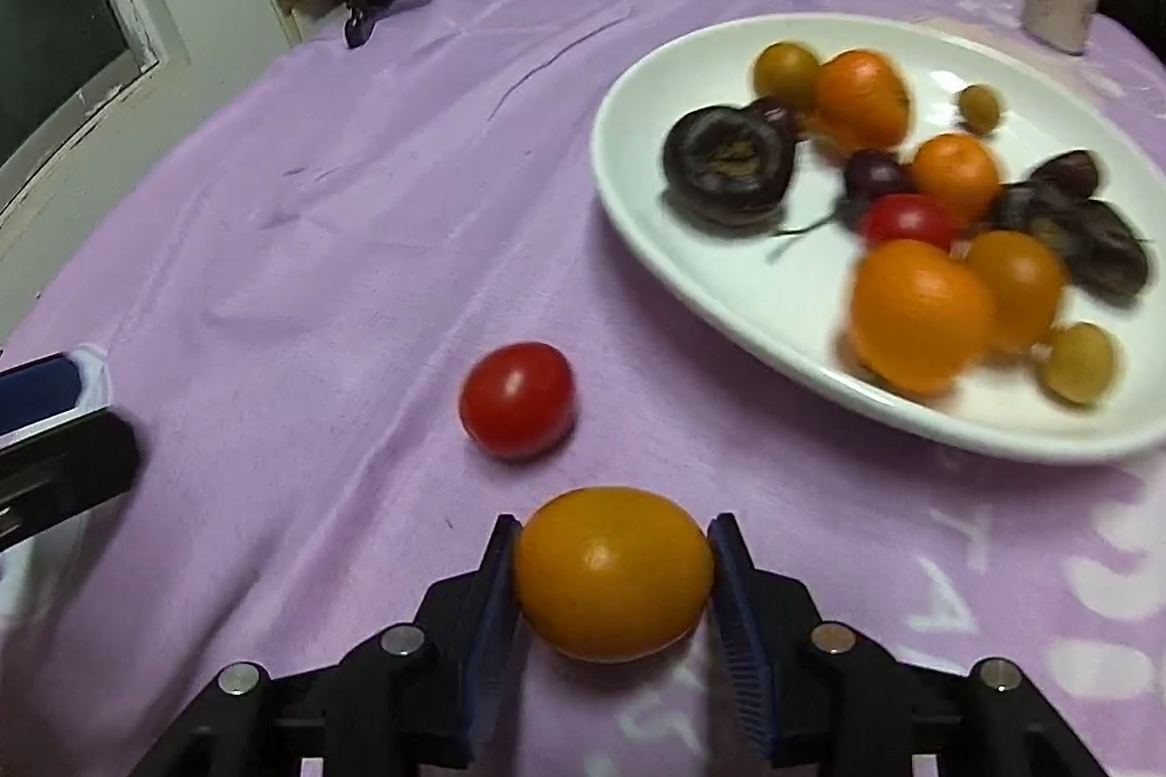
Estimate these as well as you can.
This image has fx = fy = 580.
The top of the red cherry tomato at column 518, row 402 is one inch above the work surface.
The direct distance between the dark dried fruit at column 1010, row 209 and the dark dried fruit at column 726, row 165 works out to four inches.
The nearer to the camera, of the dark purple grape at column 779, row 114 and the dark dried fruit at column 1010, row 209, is the dark dried fruit.
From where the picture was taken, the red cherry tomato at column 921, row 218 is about six inches away.
